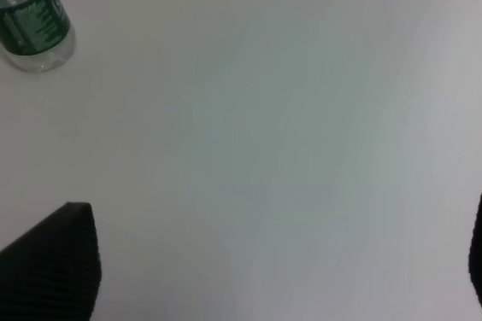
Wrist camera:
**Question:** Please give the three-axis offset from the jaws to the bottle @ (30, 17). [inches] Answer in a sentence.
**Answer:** Expressed in the hand's own frame, the displacement to the bottle @ (30, 17) is 6.4 inches to the left, 0.2 inches up and 9.7 inches forward.

